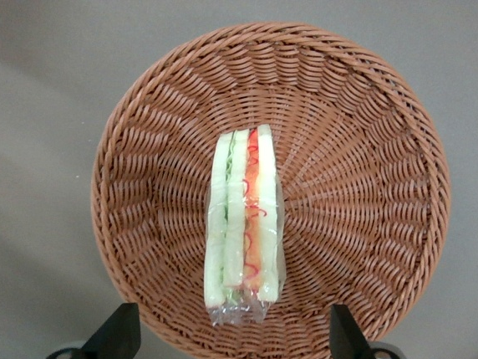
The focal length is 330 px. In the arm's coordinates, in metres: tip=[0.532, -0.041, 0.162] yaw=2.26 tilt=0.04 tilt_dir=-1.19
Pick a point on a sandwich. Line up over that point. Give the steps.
Sandwich: pixel (243, 220)
Spot straight below the gripper: (244, 280)
Gap right in the picture ~ -0.002 m
Gap up in the picture ~ 0.033 m
Picture right, in the arm's axes = (cos(yaw), sin(yaw)) = (cos(2.26), sin(2.26)) = (-0.636, 0.772)
Picture up, in the arm's axes = (-sin(yaw), cos(yaw)) = (-0.772, -0.636)
Move = gap right * picture right + gap up * picture up = -0.002 * (-0.636, 0.772) + 0.033 * (-0.772, -0.636) = (-0.024, -0.023) m
Goal = tip + move = (0.532, -0.041) + (-0.024, -0.023) = (0.508, -0.064) m
Length of the move = sqrt((-0.024)**2 + (-0.023)**2) = 0.033 m
Lined up before the move (within 0.02 m)? 0.033 >= 0.02, so no
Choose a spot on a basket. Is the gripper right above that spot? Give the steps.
Basket: pixel (368, 166)
Spot straight below the gripper: (244, 280)
Gap right in the picture ~ 0.106 m
Gap up in the picture ~ 0.066 m
Picture right, in the arm's axes = (cos(yaw), sin(yaw)) = (cos(2.26), sin(2.26)) = (-0.636, 0.772)
Picture up, in the arm's axes = (-sin(yaw), cos(yaw)) = (-0.772, -0.636)
Move = gap right * picture right + gap up * picture up = 0.106 * (-0.636, 0.772) + 0.066 * (-0.772, -0.636) = (-0.118, 0.040) m
Goal = tip + move = (0.532, -0.041) + (-0.118, 0.040) = (0.414, -0.001) m
Length of the move = sqrt((-0.118)**2 + 0.040**2) = 0.125 m
Lined up (within 0.02 m)? 0.125 >= 0.02, so no
